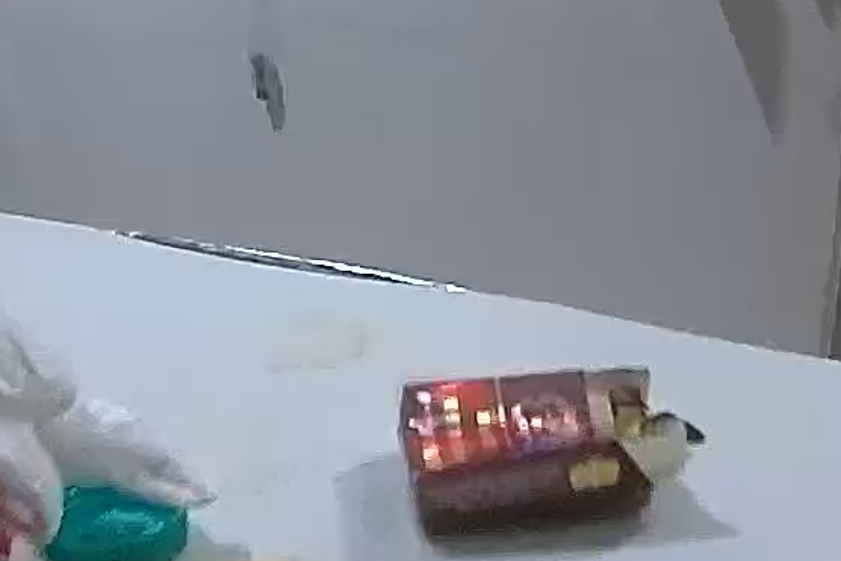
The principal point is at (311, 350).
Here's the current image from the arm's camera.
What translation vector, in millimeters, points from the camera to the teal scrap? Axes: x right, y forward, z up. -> -59, 329, -55
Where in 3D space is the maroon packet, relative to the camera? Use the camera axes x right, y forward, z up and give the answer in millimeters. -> 64, 340, -34
